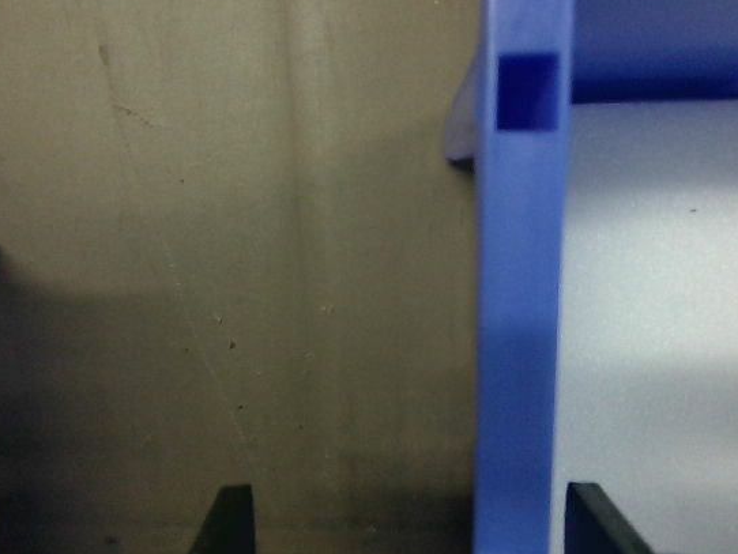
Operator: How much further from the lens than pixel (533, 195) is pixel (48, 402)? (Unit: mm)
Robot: 153 mm.
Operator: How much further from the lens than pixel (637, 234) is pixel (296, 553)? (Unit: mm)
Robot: 35 mm.
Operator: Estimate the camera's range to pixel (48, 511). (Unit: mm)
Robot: 256 mm.
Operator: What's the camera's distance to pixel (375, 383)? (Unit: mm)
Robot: 236 mm.
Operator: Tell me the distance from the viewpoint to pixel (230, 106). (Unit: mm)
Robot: 223 mm.
